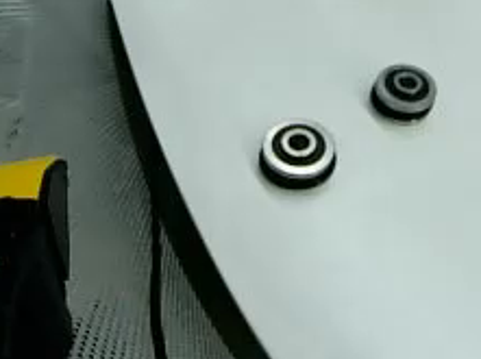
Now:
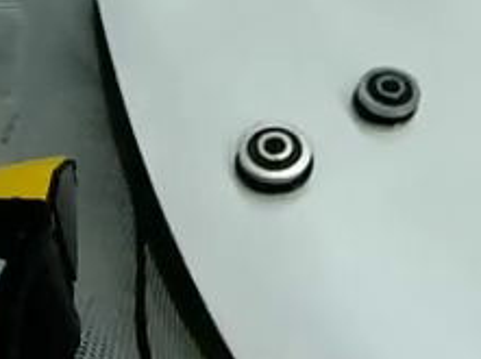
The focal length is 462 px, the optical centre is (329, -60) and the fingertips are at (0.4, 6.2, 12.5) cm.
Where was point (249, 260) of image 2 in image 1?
[275, 256]
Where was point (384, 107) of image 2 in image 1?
[401, 103]
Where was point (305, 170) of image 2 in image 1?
[328, 166]
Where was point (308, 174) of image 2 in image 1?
[331, 170]
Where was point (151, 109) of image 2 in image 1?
[170, 109]
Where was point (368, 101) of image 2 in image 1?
[386, 96]
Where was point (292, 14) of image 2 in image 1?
[305, 13]
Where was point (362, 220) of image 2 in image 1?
[385, 215]
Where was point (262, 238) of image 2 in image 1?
[287, 234]
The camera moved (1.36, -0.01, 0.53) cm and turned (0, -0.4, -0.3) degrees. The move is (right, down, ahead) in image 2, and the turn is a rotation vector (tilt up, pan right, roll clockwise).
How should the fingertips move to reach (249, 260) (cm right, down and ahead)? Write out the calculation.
Same point in image 1: (275, 256)
Lens distortion: too large to triangulate
Estimated depth ≈ 19.2 cm
Right of the camera ≈ -4.1 cm
Down from the camera ≈ 16.3 cm
Offset = (right, down, depth) - fingertips = (-4.1, 16.3, 19.2) - (0.4, 6.2, 12.5) = (-4.5, 10.1, 6.7) cm
Would the fingertips close on that exact spot? no
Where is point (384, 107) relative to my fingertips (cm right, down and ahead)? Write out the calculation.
Same point in image 1: (401, 103)
Lens distortion: too large to triangulate
Estimated depth ≈ 27.4 cm
Right of the camera ≈ 3.4 cm
Down from the camera ≈ 10.5 cm
Offset = (right, down, depth) - fingertips = (3.4, 10.5, 27.4) - (0.4, 6.2, 12.5) = (3.0, 4.3, 14.9) cm
Would the fingertips close on that exact spot? no
